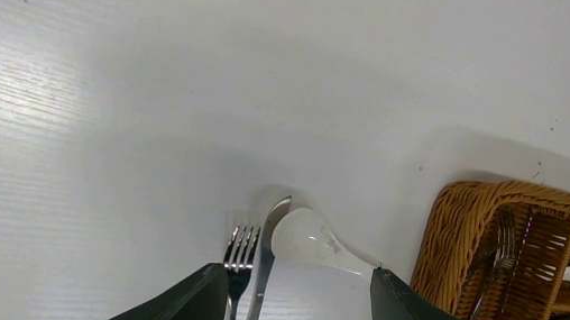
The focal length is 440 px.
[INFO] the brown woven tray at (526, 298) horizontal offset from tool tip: 208mm right.
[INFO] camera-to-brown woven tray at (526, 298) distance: 417mm.
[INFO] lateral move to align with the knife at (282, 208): 18mm left.
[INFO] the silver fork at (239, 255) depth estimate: 322mm.
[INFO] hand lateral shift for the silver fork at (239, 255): 48mm left.
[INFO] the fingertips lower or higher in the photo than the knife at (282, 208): Lower.
